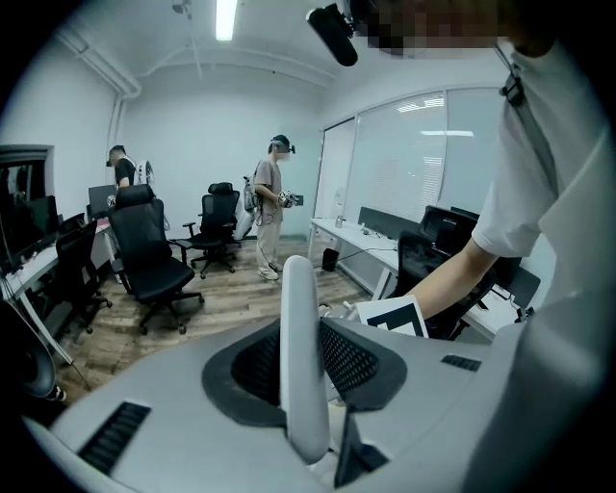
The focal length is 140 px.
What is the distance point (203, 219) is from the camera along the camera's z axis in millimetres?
1882

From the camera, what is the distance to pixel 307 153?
2.724 metres

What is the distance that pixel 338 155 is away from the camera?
226.3cm

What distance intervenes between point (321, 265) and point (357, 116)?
2.393 meters

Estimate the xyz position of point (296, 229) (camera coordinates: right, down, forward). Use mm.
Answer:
(-176, -382, 3162)

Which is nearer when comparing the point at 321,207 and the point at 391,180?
the point at 391,180

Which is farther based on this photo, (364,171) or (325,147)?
(325,147)

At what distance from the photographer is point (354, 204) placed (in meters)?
1.988

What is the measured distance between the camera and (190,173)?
2.026 m

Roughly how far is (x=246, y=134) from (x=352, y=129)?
1.874 m

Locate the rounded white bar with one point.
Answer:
(301, 337)

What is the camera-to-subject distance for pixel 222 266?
1.946 m

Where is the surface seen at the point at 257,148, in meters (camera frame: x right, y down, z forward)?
(-0.898, -1.867, 2.381)

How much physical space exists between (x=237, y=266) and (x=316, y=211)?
6.408 feet

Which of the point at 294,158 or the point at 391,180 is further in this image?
the point at 294,158

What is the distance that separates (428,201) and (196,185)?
3353mm

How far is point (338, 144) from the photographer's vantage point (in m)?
2.223

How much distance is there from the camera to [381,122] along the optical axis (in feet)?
4.506
